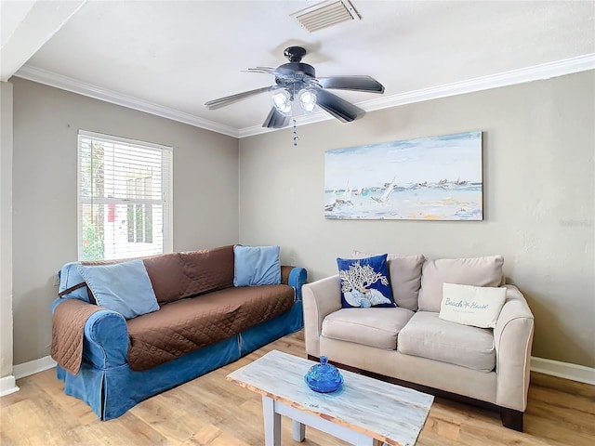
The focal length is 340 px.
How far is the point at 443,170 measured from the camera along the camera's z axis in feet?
10.2

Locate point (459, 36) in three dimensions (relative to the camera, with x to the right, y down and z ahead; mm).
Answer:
(1072, -1232, 2215)

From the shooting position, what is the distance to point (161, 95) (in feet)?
10.6

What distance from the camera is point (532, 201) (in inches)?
108

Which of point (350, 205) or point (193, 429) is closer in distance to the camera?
point (193, 429)

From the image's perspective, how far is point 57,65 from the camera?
259cm

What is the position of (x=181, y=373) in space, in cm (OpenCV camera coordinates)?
(-87, 113, 253)

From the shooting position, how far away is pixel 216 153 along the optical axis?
14.1ft

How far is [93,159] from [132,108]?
0.66 meters

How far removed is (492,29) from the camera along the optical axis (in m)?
2.13

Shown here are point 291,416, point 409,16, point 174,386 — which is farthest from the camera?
point 174,386

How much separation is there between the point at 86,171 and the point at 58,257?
81 centimetres

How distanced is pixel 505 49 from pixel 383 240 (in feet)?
6.18

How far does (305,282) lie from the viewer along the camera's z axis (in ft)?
13.1

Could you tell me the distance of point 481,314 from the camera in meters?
2.33

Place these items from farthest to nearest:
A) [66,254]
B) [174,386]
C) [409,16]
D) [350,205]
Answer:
[350,205], [66,254], [174,386], [409,16]

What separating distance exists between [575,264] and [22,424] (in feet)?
13.0

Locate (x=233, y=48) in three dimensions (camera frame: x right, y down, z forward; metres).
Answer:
(-0.44, -1.21, 2.33)

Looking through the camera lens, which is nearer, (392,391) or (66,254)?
(392,391)

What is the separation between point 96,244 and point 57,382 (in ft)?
3.87

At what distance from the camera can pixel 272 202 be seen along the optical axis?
4320mm

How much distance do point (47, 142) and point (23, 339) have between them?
63.5 inches

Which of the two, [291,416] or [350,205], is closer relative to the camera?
[291,416]
